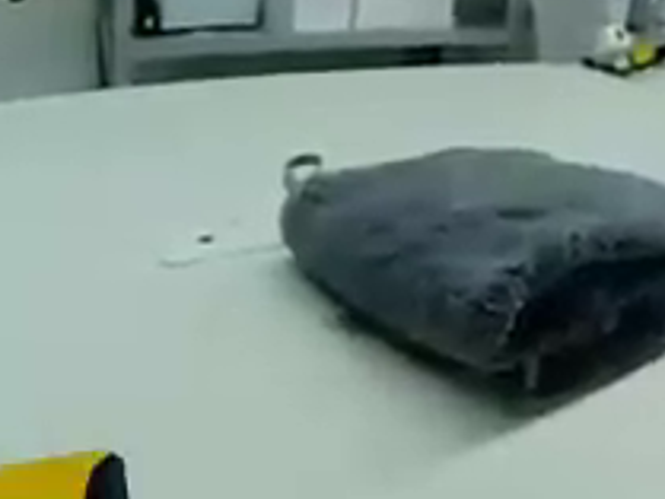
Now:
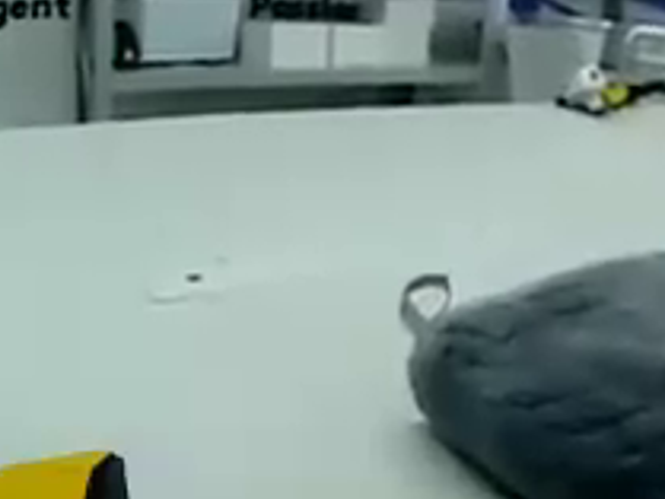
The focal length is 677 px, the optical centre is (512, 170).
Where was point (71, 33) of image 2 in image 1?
[91, 2]
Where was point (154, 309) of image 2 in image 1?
[160, 271]
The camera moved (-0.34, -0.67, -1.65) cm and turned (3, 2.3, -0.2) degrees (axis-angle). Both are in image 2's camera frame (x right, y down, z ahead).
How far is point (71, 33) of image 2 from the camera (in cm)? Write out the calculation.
Same point in image 1: (91, 2)
Lens distortion: too large to triangulate
Depth by eye ≈ 207.3 cm
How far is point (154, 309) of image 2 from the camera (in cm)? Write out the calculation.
Same point in image 1: (160, 271)
Lens distortion: too large to triangulate
Depth by eye ≈ 32.6 cm
